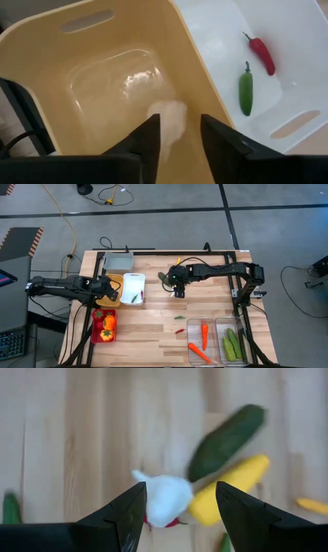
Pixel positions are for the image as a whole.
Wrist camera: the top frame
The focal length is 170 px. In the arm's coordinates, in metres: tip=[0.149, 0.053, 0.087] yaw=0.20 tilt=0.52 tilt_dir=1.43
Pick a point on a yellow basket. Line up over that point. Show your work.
Yellow basket: pixel (35, 30)
Going straight down, the gripper lands at: (159, 119)
Error right in the image: about -0.107 m
Error up in the image: about 0.069 m
Image right, in the arm's axes = (cos(yaw), sin(yaw)) = (cos(0.20), sin(0.20)) = (0.980, 0.199)
Image up, in the arm's axes = (-sin(yaw), cos(yaw)) = (-0.199, 0.980)
Move = error right * image right + error up * image up = -0.107 * (0.980, 0.199) + 0.069 * (-0.199, 0.980) = (-0.119, 0.046) m
Goal = tip + move = (0.149, 0.053) + (-0.119, 0.046) = (0.030, 0.099) m
Length of the move = sqrt((-0.119)^2 + 0.046^2) = 0.128 m
Lined up already (within 0.02 m)? 0.128 >= 0.02, so no
